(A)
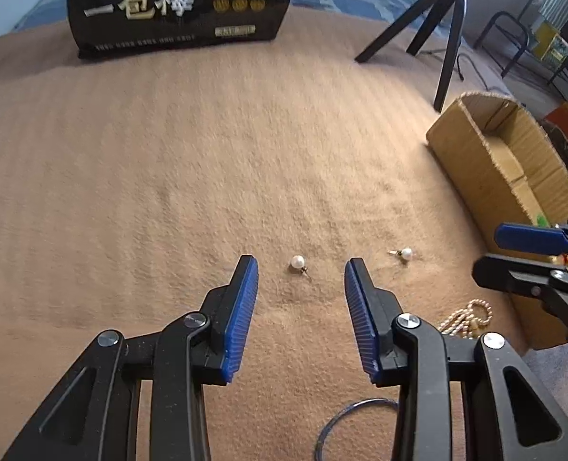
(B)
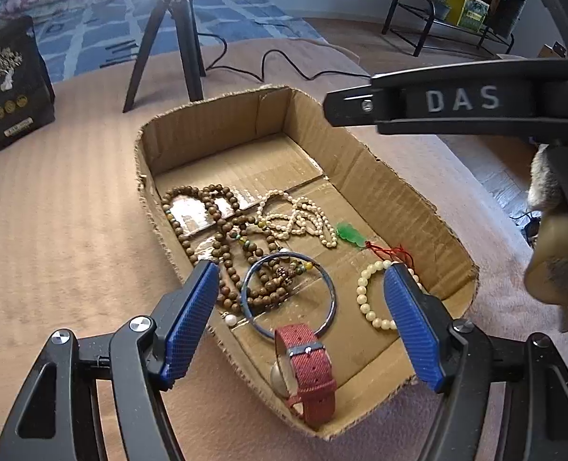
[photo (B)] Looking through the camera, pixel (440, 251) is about 21 cm away.
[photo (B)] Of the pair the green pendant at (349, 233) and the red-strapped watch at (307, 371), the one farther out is the green pendant.
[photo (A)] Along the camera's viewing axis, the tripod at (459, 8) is 22 cm out.
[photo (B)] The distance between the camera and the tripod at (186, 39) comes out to 25 cm.
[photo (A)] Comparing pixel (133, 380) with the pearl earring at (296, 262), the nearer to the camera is pixel (133, 380).
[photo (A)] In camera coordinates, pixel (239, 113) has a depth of 23 cm.
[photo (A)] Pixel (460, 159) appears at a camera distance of 23 cm.
